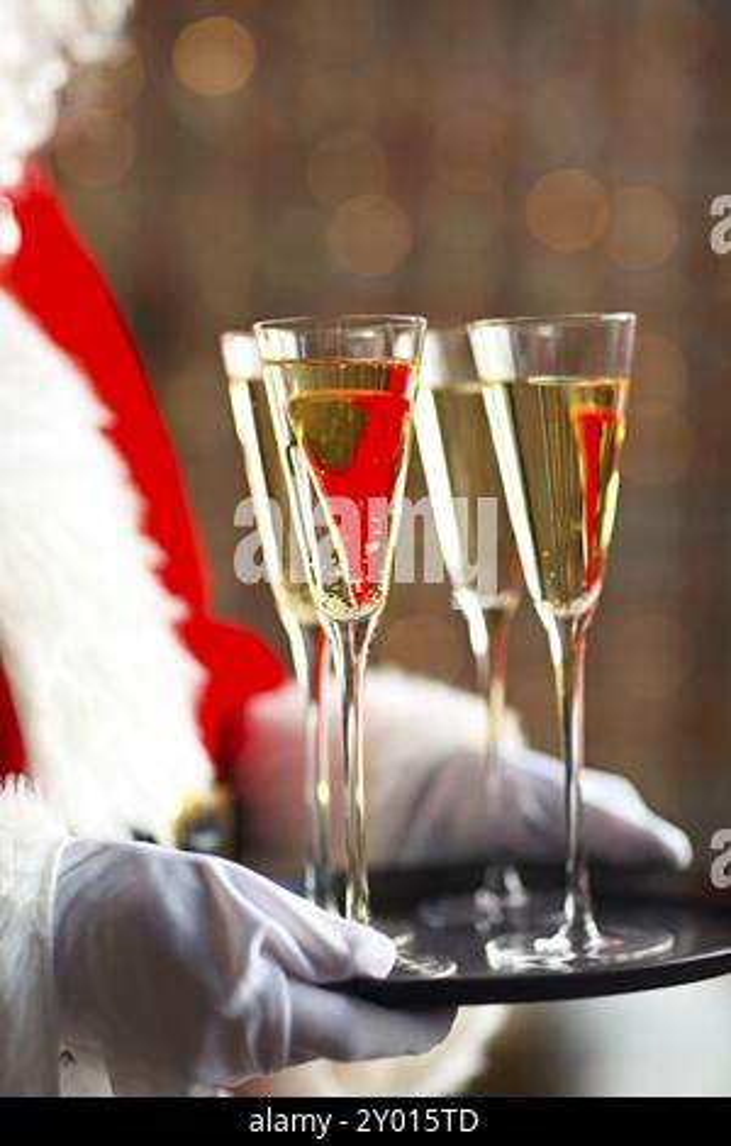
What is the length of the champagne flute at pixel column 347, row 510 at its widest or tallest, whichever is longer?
22.9 cm

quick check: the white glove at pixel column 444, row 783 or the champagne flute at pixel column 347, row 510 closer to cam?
The champagne flute

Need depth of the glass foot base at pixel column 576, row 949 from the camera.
109.5 cm

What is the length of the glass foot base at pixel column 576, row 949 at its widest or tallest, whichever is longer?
6.7 cm

